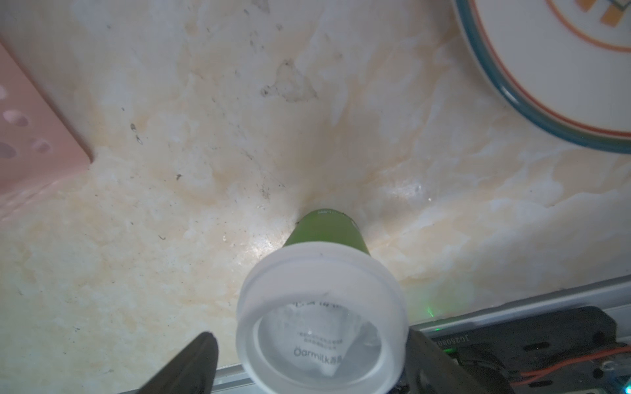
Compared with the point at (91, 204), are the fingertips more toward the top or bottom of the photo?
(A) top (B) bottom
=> (B)
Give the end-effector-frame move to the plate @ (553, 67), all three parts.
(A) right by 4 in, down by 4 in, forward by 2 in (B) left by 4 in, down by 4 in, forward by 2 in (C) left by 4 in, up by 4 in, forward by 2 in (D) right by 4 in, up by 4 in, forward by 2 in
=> (D)
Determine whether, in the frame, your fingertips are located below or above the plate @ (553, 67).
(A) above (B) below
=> (B)
